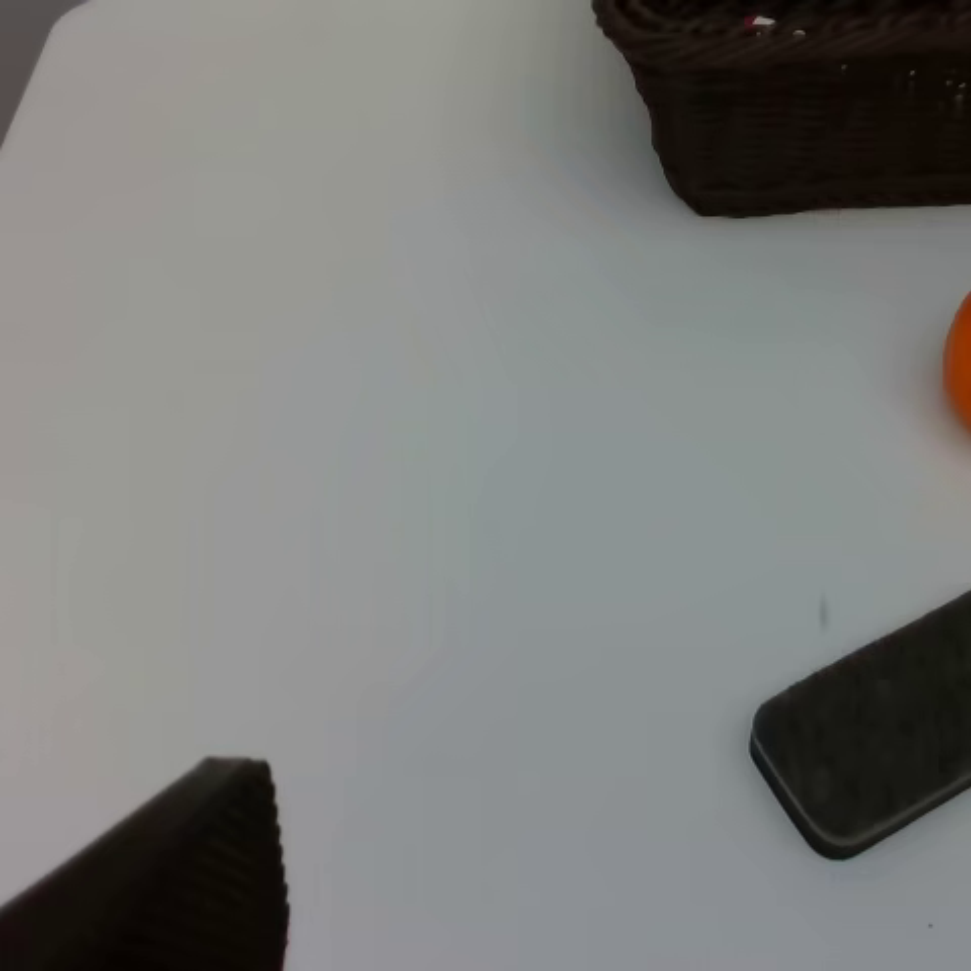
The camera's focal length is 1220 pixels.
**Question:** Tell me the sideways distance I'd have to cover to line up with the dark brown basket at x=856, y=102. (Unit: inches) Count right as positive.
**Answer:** +2.9

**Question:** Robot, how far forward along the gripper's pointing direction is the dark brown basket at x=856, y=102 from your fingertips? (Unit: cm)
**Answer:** 38.4

